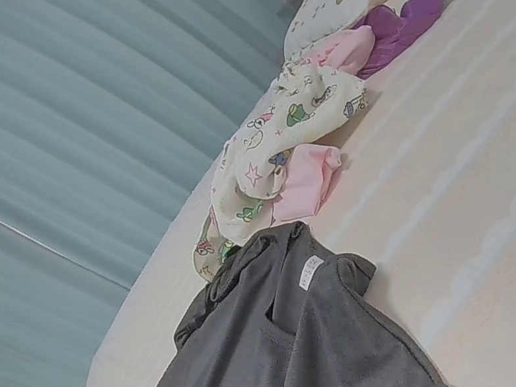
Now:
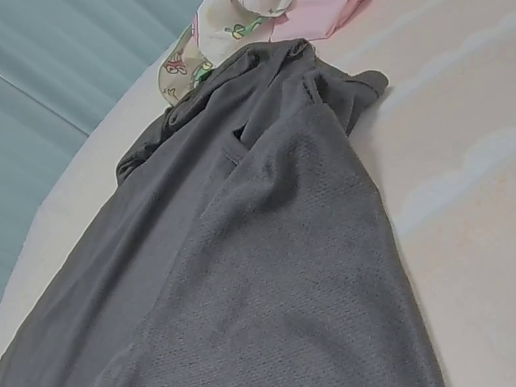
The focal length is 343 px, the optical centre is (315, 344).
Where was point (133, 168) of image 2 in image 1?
[188, 336]
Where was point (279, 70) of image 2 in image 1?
[287, 249]
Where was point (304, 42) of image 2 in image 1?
[300, 224]
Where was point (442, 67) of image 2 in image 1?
[401, 242]
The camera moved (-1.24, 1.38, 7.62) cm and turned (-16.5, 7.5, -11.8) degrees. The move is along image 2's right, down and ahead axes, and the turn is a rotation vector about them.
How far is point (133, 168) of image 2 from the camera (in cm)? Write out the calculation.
Same point in image 1: (188, 336)
Lens distortion: too large to triangulate
Depth ≈ 32.3 cm
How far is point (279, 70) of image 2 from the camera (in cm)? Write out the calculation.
Same point in image 1: (287, 249)
Lens distortion: too large to triangulate
Depth ≈ 21.8 cm
